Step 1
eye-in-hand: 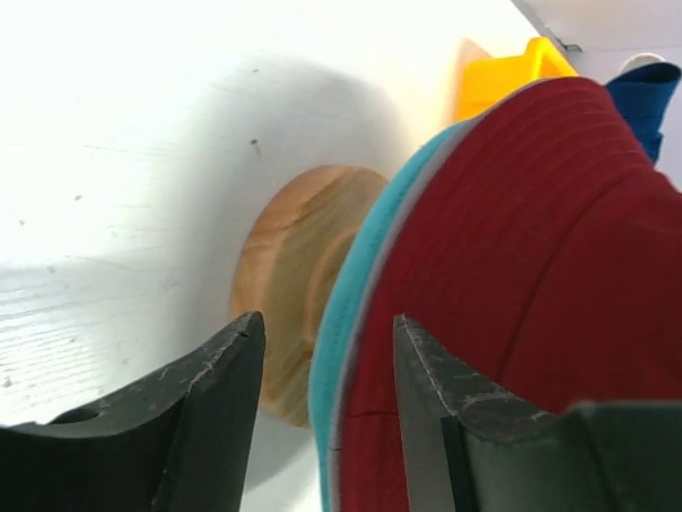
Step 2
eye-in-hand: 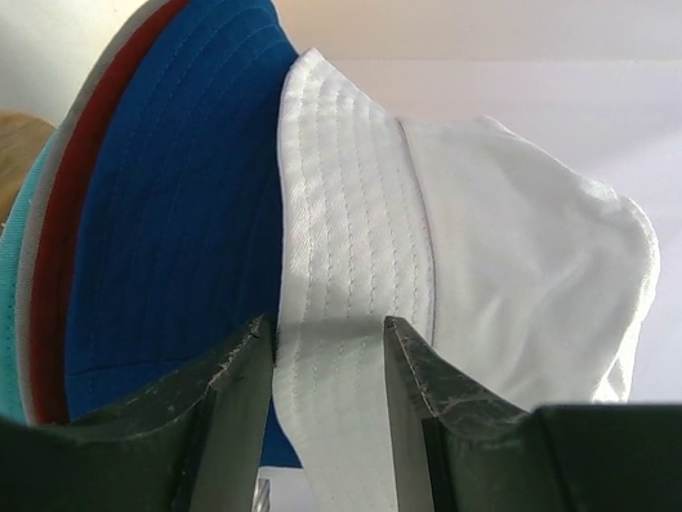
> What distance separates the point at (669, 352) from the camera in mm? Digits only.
866
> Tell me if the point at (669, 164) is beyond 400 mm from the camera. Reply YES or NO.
YES
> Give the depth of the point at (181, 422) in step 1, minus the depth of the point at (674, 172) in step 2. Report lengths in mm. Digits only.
-753
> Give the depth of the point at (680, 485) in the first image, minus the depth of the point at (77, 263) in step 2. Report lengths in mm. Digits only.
-115
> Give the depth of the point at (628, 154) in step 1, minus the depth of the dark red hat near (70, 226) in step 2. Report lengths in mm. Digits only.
70
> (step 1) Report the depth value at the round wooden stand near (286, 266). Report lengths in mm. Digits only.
243
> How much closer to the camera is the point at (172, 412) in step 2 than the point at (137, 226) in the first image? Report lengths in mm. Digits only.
123
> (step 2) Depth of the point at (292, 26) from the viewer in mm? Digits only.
748
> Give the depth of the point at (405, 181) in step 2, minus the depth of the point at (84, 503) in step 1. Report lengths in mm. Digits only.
112
